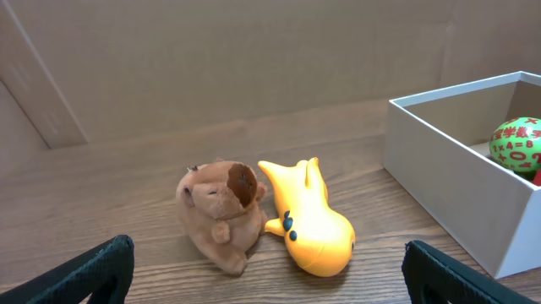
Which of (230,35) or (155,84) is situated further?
(155,84)

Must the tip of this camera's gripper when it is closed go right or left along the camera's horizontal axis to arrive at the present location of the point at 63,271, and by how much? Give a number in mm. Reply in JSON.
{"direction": "left", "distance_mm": 50}

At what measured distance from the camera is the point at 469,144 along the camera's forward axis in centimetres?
39.8

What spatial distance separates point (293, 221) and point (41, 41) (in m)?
0.605

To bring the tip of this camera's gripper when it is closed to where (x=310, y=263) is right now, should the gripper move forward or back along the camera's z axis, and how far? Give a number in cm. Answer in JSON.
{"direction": "forward", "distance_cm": 13.8}

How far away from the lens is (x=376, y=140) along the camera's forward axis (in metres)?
0.455

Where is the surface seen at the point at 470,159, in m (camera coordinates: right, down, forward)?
(0.167, 0.005, 0.228)

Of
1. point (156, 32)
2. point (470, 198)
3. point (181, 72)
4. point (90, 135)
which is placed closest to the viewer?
point (470, 198)

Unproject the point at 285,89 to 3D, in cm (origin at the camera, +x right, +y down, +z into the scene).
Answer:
(2.8, -13.6, 58.3)

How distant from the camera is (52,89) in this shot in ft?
1.881

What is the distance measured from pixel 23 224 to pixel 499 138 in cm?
66.5

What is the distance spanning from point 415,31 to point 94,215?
0.650m

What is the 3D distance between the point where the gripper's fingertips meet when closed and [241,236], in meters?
0.188

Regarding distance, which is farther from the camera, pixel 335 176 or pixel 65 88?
pixel 65 88

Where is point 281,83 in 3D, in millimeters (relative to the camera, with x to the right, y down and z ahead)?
(21, -147, 576)

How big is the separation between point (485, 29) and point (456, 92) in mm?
316

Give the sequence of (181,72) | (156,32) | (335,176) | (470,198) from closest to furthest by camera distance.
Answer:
(470,198) < (335,176) < (156,32) < (181,72)

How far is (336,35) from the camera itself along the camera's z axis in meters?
0.530

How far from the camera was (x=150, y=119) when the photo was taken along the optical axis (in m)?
0.608

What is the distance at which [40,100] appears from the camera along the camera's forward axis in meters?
0.588

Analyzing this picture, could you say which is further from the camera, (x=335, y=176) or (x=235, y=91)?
(x=235, y=91)

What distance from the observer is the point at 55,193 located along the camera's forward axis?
467 millimetres

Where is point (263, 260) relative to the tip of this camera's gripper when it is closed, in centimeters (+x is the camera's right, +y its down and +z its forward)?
(-0.8, 7.9, 19.2)

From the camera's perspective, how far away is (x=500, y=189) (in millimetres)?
205

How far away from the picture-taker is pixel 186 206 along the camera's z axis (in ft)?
0.866

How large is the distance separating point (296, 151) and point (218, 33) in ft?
0.892

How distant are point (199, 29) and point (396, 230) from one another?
0.469 metres
